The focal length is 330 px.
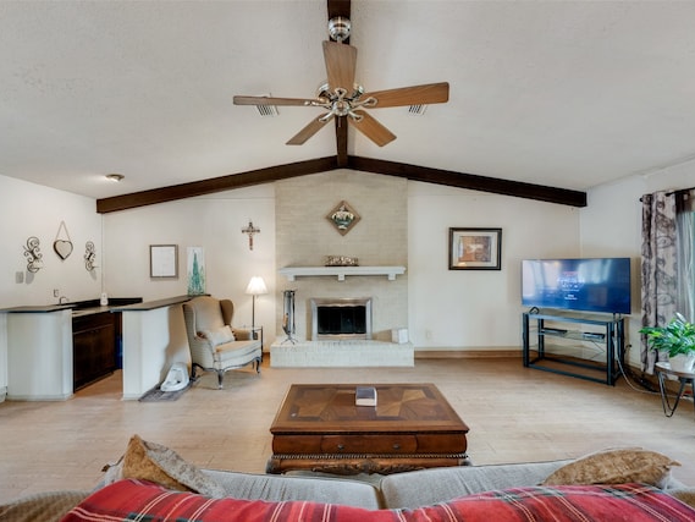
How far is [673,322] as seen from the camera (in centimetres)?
309

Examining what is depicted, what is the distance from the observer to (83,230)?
177 inches

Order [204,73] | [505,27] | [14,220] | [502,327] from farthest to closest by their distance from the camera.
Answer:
[502,327]
[14,220]
[204,73]
[505,27]

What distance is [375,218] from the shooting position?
4.92 meters

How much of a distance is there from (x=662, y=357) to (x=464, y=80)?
3586mm

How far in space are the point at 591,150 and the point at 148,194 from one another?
5535 millimetres

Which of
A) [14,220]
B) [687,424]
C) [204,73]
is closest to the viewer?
[204,73]

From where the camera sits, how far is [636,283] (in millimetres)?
4097

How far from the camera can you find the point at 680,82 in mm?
2194

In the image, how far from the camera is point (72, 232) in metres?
4.31

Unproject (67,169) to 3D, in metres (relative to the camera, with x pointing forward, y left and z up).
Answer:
(3.50, 3.07, 1.00)

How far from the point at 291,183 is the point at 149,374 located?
3072 millimetres

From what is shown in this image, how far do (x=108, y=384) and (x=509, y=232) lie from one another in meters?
5.74

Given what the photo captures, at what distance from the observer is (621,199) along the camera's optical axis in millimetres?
4252

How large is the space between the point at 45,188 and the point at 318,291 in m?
3.68

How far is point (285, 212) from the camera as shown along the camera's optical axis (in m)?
4.88

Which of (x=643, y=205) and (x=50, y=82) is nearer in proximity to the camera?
(x=50, y=82)

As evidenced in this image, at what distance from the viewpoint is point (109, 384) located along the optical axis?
3803 mm

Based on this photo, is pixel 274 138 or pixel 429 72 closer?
pixel 429 72

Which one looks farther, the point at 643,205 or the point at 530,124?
the point at 643,205

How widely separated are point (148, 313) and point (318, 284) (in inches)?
86.6

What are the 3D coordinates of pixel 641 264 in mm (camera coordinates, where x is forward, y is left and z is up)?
(3849, -3383, -42)

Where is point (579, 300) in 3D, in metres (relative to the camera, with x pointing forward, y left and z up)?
(4.16, -2.89, -0.49)
